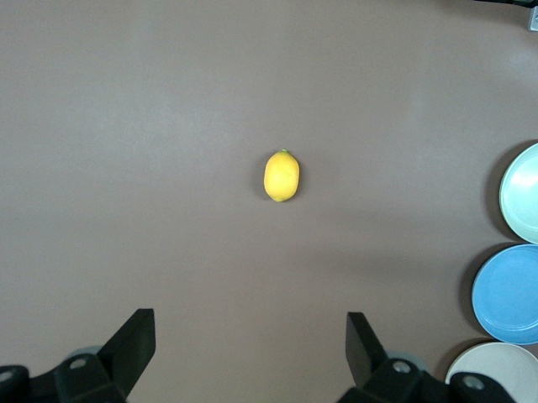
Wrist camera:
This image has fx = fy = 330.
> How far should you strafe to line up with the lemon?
Right 2.6cm.
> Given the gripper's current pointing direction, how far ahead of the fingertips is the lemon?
40.2cm.
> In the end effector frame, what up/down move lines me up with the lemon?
Up 7.0cm.
